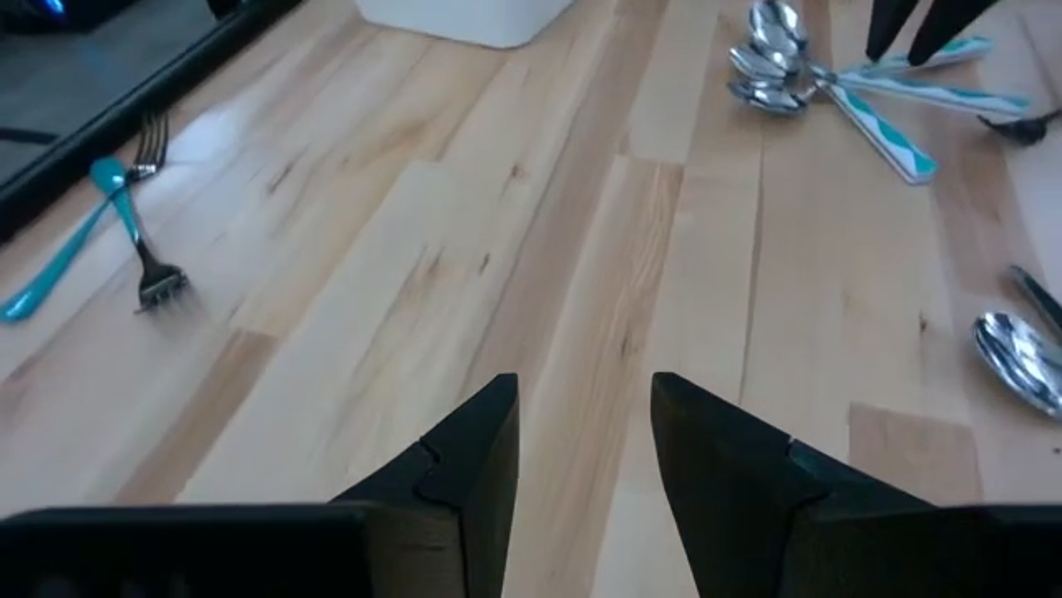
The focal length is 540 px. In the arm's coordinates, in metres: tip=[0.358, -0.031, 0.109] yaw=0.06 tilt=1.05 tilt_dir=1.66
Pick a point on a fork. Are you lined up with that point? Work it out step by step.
Fork: at (24, 304)
Going straight down, the gripper lands at: (581, 560)
Error right in the image ≈ -0.307 m
Error up in the image ≈ 0.138 m
Image right, in the arm's axes = (cos(yaw), sin(yaw)) = (cos(0.06), sin(0.06)) = (0.998, 0.060)
Image up, in the arm's axes = (-sin(yaw), cos(yaw)) = (-0.060, 0.998)
Move = error right × image right + error up × image up = -0.307 × (0.998, 0.060) + 0.138 × (-0.060, 0.998) = (-0.315, 0.119) m
Goal = tip + move = (0.358, -0.031) + (-0.315, 0.119) = (0.043, 0.088) m
Length of the move = √((-0.315)² + 0.119²) = 0.337 m
Lined up (within 0.02 m)? 0.337 ≥ 0.02, so no
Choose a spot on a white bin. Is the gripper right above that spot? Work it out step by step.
White bin: at (485, 30)
Going straight down, the gripper lands at: (581, 560)
Error right in the image ≈ -0.057 m
Error up in the image ≈ 0.394 m
Image right, in the arm's axes = (cos(yaw), sin(yaw)) = (cos(0.06), sin(0.06)) = (0.998, 0.060)
Image up, in the arm's axes = (-sin(yaw), cos(yaw)) = (-0.060, 0.998)
Move = error right × image right + error up × image up = -0.057 × (0.998, 0.060) + 0.394 × (-0.060, 0.998) = (-0.081, 0.390) m
Goal = tip + move = (0.358, -0.031) + (-0.081, 0.390) = (0.277, 0.359) m
Length of the move = √((-0.081)² + 0.390²) = 0.398 m
Lined up (within 0.02 m)? 0.398 ≥ 0.02, so no
